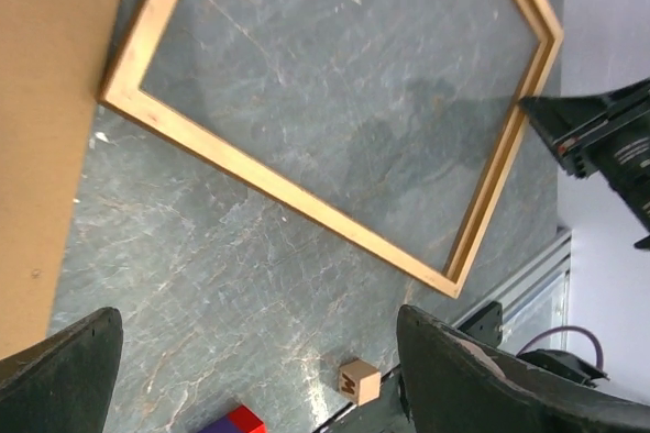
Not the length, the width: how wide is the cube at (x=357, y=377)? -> 39mm
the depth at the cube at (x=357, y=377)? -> 458mm
